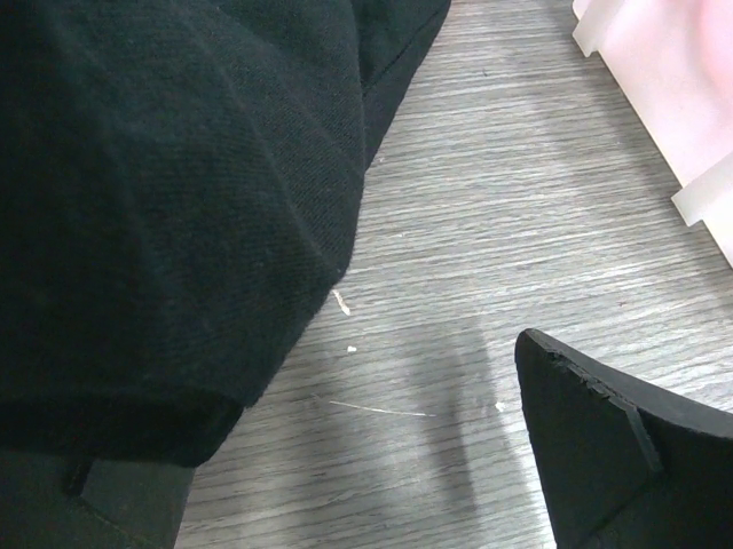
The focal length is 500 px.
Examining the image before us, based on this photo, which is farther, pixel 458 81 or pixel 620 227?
pixel 458 81

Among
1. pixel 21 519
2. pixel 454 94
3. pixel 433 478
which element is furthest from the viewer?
pixel 454 94

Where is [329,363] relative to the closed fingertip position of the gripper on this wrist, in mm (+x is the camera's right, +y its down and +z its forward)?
(-13, 13, 27)

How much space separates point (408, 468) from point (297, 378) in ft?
0.160

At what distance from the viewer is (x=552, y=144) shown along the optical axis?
21.2cm

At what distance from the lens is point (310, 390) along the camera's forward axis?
173 millimetres

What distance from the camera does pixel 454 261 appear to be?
191 mm

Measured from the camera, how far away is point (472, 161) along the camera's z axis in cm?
20.7

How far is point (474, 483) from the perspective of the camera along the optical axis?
164 mm

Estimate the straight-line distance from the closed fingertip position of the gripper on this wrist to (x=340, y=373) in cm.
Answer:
3.2

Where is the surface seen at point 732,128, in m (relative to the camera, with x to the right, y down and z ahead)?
(0.133, -0.053, 0.175)

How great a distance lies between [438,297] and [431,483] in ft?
0.213

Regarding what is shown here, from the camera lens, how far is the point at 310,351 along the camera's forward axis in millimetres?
177

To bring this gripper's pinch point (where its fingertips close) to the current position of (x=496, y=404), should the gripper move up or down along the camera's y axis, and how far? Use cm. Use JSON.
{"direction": "down", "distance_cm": 2.7}

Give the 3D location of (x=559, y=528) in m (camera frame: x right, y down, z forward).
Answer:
(0.046, 0.060, 0.115)

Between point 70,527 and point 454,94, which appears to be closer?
point 70,527

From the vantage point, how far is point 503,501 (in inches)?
6.41

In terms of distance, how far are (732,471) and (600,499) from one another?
0.131ft

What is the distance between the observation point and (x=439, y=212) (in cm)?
19.8

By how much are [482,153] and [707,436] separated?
161 mm

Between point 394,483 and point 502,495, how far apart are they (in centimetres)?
3.6

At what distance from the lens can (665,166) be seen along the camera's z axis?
0.693ft

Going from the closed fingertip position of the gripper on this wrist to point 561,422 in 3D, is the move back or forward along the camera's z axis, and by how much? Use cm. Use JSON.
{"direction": "back", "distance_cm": 3.7}

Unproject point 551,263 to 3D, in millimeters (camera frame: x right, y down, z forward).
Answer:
(73, -4, 193)

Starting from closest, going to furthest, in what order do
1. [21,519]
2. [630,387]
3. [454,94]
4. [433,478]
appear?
[21,519]
[630,387]
[433,478]
[454,94]

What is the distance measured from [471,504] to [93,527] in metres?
0.118

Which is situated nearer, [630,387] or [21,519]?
[21,519]
